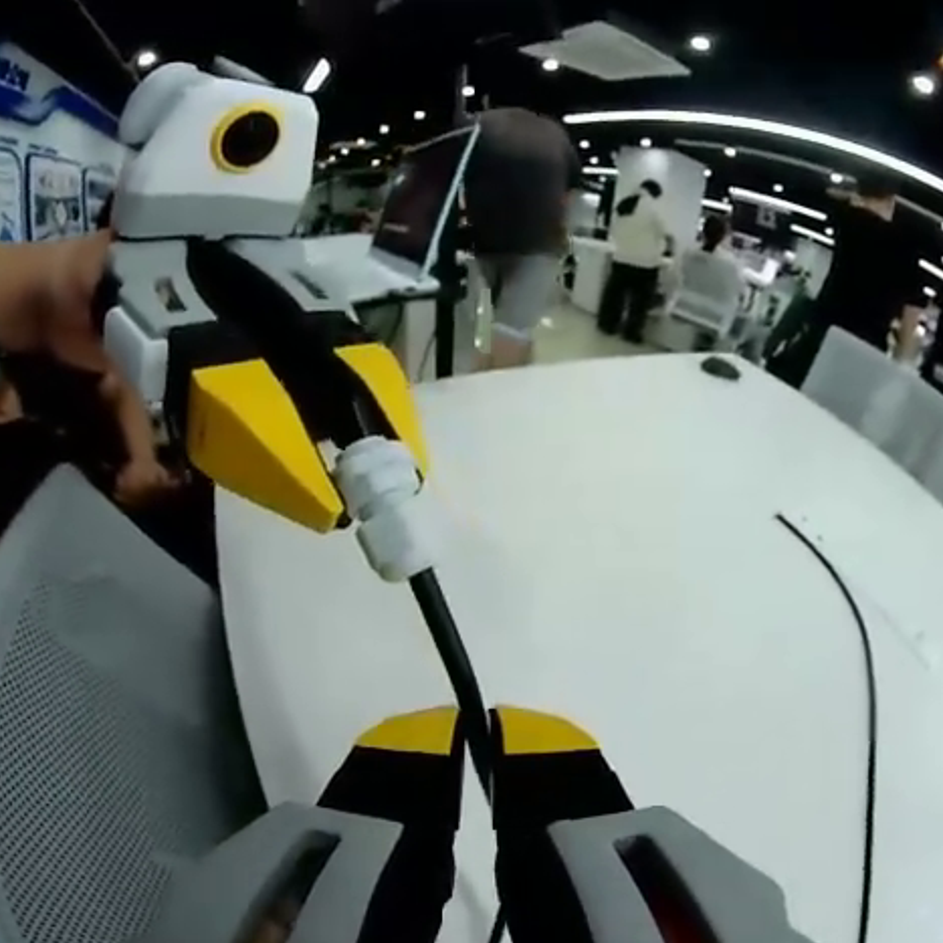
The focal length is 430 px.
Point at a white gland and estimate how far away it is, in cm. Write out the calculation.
Location: (384, 505)
Opposite edges: (363, 438), (413, 575)
Size in pixels = sqrt((413 - 363)**2 + (575 - 438)**2) = 146 px
Real size ~ 3.2 cm
Distance = focal length * real size / size in pixels = 430 * 3.2 / 146 = 9.4 cm
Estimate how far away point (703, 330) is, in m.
2.55
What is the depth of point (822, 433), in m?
0.64
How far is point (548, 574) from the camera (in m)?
0.34
